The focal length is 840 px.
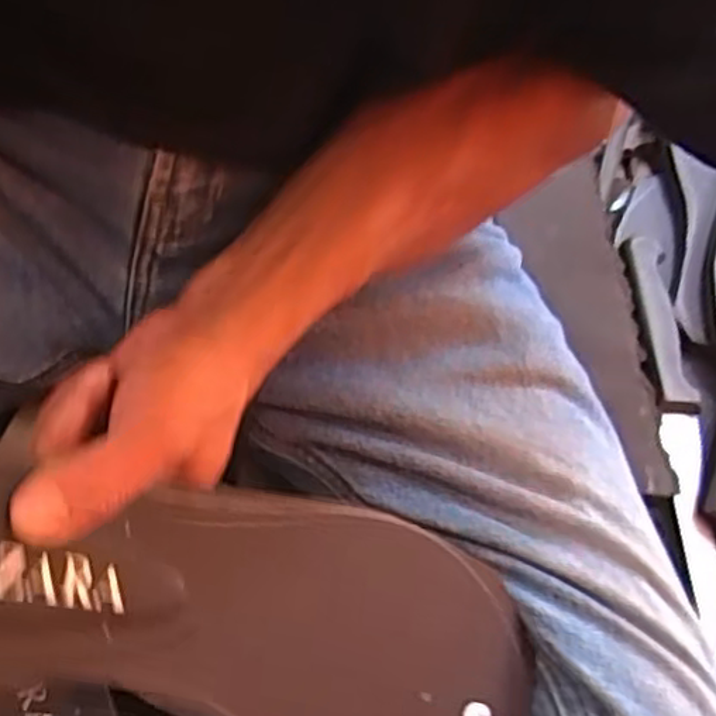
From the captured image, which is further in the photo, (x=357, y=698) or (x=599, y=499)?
(x=599, y=499)

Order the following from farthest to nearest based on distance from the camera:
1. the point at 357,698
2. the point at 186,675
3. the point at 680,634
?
the point at 680,634 > the point at 357,698 > the point at 186,675

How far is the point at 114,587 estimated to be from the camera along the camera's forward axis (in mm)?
270

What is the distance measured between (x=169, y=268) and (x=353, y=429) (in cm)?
11.4

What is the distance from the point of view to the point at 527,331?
1.416 feet

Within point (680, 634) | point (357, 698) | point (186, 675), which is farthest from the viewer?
point (680, 634)

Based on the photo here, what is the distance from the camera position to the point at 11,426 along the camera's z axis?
0.419 metres

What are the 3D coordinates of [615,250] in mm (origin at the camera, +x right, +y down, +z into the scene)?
(154, -64, 585)

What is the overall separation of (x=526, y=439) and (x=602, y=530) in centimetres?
5.0

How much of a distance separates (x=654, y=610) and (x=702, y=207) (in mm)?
334

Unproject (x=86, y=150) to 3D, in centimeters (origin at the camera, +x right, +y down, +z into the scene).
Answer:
(-12.7, -9.6, 38.2)

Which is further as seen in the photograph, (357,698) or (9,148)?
(9,148)

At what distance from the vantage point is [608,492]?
1.319ft

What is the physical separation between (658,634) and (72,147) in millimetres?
329

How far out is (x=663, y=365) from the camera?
1.788ft

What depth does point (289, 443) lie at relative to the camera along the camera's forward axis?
397 millimetres

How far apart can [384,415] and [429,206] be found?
9.4 centimetres

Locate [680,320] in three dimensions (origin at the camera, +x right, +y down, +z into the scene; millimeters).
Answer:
(189, -19, 573)

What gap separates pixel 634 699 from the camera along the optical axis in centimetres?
34.1

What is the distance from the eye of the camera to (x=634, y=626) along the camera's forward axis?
35.8cm

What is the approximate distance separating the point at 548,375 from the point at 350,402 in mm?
95

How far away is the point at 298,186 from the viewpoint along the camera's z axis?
1.175 ft
